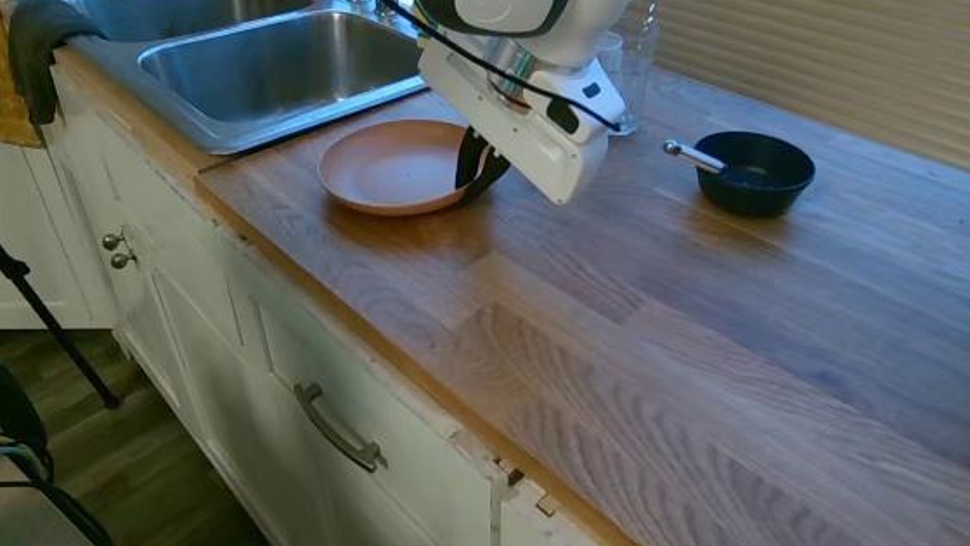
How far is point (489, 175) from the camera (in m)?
0.66
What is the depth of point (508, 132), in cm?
61.2
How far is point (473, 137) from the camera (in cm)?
65.2
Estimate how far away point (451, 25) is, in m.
0.48
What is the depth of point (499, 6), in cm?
46.4
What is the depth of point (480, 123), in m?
0.63
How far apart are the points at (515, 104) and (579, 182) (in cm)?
8.6
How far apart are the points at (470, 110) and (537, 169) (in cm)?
8.6
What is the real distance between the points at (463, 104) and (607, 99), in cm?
14.0
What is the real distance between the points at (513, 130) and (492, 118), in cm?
2.4
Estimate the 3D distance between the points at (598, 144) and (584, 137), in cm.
3.3
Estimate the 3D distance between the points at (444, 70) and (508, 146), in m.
0.09
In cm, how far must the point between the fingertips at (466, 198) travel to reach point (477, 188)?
3.6
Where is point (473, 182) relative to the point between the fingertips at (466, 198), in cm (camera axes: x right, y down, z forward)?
0.8, -1.6, -3.2
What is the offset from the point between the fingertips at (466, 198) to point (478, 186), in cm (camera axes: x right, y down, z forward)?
1.4, -1.3, -3.5
